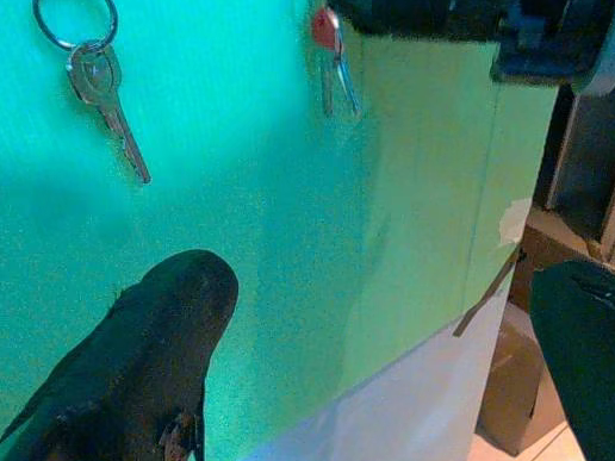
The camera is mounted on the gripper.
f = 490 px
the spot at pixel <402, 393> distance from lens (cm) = 40.8
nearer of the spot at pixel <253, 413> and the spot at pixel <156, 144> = spot at pixel <156, 144>
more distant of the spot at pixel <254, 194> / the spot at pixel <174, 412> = spot at pixel <254, 194>
